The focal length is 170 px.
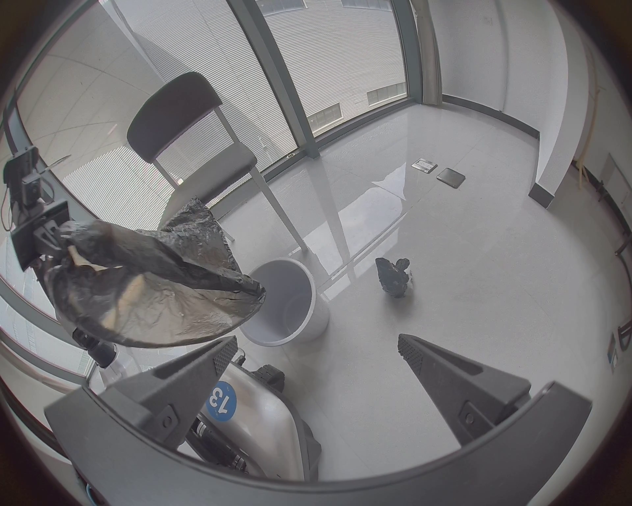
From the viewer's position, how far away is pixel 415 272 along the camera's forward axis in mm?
550

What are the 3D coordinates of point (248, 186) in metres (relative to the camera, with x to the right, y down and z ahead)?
(-0.191, -0.187, 0.445)

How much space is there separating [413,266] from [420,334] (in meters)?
0.23

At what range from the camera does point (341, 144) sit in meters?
1.17

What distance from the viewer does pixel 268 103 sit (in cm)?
88.1

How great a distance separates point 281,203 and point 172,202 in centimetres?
61.7

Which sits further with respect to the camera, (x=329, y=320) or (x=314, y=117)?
(x=314, y=117)

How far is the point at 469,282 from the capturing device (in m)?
0.46

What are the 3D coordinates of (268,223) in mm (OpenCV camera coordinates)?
(-266, -166, 929)

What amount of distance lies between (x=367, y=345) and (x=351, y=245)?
38.1cm

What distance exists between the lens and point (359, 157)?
1004 mm

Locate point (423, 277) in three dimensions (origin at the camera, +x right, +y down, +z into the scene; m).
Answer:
(0.376, 0.086, 0.531)

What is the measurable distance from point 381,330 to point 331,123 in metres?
1.49

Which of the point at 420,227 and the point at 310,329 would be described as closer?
the point at 310,329

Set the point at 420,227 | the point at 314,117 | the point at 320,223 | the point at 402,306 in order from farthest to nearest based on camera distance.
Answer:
the point at 314,117 > the point at 320,223 > the point at 420,227 > the point at 402,306

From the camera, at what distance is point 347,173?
950 mm

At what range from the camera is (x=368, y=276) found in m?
0.60

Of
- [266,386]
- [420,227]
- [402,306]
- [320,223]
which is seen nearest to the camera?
[266,386]

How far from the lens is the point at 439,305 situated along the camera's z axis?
0.47 meters

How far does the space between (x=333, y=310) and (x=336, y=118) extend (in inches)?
57.19

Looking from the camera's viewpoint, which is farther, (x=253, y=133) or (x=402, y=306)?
(x=253, y=133)

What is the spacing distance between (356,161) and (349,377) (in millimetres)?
1122

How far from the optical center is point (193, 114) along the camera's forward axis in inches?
17.31
